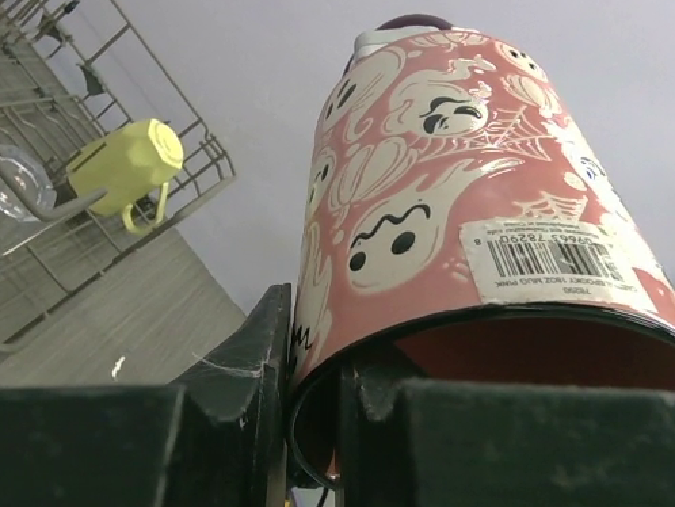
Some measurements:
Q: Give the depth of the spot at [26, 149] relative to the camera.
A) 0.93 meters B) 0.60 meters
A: B) 0.60 meters
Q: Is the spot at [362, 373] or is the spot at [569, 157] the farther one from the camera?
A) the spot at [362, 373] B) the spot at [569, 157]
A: B) the spot at [569, 157]
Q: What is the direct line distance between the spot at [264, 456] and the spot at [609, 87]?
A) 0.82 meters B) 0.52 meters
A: A) 0.82 meters
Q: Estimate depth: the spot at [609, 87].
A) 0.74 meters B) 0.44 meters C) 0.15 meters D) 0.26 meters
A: A) 0.74 meters
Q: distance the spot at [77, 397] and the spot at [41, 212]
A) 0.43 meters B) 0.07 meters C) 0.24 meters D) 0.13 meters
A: C) 0.24 meters
